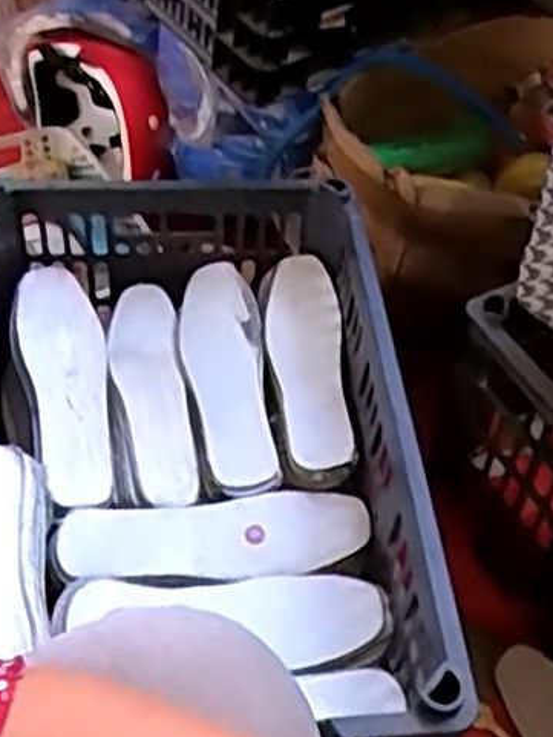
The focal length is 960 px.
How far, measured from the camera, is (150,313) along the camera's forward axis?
35.11 inches

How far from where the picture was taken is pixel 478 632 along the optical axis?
967mm

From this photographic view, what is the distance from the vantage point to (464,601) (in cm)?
97.6

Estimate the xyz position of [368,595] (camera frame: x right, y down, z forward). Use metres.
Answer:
(0.067, 0.164, 0.723)

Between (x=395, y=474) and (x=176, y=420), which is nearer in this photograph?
(x=395, y=474)

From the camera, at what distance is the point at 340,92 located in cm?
94.4

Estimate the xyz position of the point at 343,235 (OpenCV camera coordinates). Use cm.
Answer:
(6.1, -12.1, 86.3)

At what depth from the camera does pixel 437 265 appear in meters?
0.951

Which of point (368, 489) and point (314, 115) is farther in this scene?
point (314, 115)

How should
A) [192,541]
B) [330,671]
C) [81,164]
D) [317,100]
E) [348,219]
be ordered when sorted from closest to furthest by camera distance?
[330,671] < [192,541] < [348,219] < [317,100] < [81,164]

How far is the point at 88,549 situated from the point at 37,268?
0.273 meters

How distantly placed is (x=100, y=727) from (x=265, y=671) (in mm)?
125

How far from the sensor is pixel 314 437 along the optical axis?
0.813 meters

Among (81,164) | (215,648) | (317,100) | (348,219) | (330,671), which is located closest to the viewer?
(215,648)

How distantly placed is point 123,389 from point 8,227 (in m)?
0.175

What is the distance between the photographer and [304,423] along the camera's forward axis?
82.4 centimetres

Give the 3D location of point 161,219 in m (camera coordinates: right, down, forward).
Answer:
(-0.104, -0.135, 0.866)

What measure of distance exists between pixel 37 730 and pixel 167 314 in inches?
24.51

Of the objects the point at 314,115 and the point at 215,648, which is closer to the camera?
the point at 215,648

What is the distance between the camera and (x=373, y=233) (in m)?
0.925

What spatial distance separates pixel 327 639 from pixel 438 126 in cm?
61.1

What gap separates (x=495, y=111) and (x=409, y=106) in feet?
0.535

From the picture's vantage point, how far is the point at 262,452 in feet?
2.618
